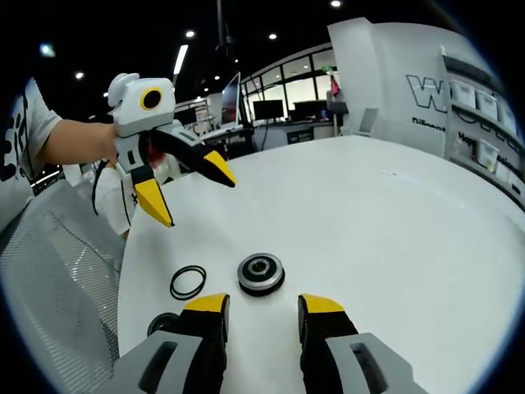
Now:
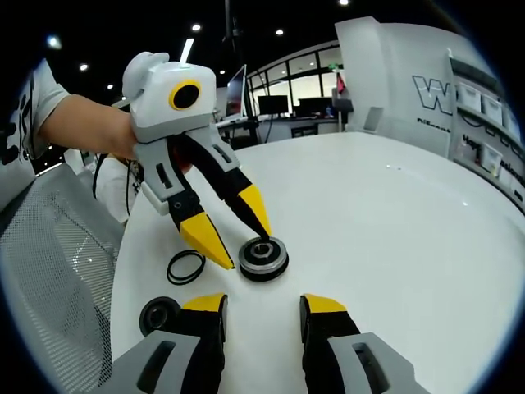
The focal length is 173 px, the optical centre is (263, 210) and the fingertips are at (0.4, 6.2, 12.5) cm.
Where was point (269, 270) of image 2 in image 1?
[266, 286]
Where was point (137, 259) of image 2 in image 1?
[140, 273]
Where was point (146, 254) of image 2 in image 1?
[149, 269]
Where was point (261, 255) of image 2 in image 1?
[258, 272]
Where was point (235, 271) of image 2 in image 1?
[234, 286]
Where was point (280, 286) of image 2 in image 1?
[277, 299]
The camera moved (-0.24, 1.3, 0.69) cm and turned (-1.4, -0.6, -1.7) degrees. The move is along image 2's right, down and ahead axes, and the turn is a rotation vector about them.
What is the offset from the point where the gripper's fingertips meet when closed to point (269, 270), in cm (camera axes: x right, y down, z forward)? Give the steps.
Same point in image 1: (266, 286)
Lens distortion: too large to triangulate
Depth by eye ~ 13.0 cm
Right of the camera ~ 0.4 cm
Down from the camera ~ 4.7 cm
Offset = (right, down, depth) - fingertips = (0.4, 4.7, 13.0) - (0.4, 6.2, 12.5) = (0.0, -1.5, 0.5) cm
Would the fingertips close on that exact spot? maybe
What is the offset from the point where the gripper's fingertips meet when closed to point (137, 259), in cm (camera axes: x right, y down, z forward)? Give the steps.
Same point in image 1: (140, 273)
Lens distortion: too large to triangulate
Depth by eye ~ 17.1 cm
Right of the camera ~ -16.0 cm
Down from the camera ~ 6.3 cm
Offset = (right, down, depth) - fingertips = (-16.0, 6.3, 17.1) - (0.4, 6.2, 12.5) = (-16.4, 0.1, 4.6) cm
Would the fingertips close on that exact spot? no
